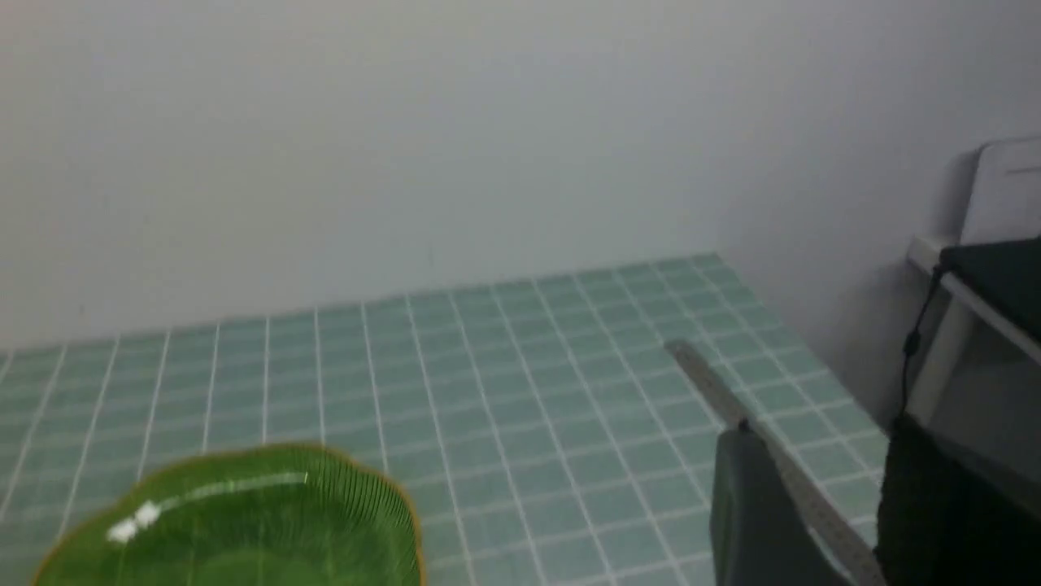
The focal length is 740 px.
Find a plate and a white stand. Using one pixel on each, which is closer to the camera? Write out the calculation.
Plate: at (245, 522), depth ≈ 52.9 cm
White stand: at (960, 325), depth ≈ 94.2 cm
Compare the depths: 52.9 < 94.2
Answer: plate
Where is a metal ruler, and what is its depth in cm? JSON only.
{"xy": [707, 378], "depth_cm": 65.7}
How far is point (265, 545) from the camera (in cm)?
51.6
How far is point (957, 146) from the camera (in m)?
0.837
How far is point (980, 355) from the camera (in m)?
0.965
